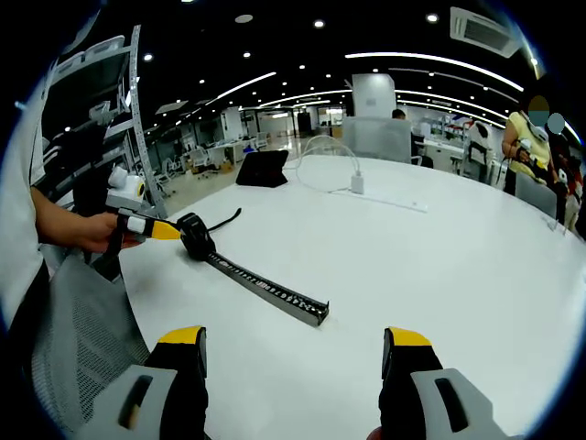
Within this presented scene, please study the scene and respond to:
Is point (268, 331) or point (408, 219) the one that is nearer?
point (268, 331)

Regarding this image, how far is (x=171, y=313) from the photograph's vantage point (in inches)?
9.43

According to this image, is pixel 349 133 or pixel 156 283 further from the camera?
pixel 349 133

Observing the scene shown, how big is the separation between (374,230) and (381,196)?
0.625ft

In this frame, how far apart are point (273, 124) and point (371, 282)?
573.9 centimetres

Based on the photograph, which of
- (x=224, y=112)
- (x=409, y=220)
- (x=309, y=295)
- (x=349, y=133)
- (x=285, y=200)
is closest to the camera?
(x=309, y=295)

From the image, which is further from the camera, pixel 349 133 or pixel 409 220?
pixel 349 133

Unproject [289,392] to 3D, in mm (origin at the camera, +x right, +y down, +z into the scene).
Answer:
(-5, 159, 145)

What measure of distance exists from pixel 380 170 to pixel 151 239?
2.930 ft

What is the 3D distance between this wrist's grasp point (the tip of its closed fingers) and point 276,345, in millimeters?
101

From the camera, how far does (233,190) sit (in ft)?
2.335

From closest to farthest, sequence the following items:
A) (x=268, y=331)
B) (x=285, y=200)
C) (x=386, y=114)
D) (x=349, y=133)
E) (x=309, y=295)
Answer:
(x=268, y=331)
(x=309, y=295)
(x=285, y=200)
(x=349, y=133)
(x=386, y=114)

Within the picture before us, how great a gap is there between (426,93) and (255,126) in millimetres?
5317

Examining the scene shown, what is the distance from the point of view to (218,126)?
5.090 metres

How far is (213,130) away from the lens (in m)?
5.158

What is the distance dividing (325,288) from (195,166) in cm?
529.2

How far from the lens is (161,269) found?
1.101 feet

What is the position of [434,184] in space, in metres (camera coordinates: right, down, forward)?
(0.522, -0.183, 0.573)

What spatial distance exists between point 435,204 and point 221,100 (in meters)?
6.482

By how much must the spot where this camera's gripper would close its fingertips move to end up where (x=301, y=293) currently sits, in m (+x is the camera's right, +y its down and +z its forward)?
(0.005, 0.022, 0.135)

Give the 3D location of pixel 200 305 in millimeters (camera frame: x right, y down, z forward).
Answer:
(-144, 109, 253)

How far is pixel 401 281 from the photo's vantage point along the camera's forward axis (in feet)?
0.820

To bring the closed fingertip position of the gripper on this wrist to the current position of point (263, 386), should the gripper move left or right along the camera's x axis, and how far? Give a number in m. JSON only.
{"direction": "left", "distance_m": 0.037}

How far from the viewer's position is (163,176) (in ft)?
13.413

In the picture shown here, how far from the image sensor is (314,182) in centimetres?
65.7

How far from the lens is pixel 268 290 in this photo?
0.848 feet

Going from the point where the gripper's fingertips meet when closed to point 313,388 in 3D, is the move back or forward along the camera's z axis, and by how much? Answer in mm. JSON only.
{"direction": "forward", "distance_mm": 22}
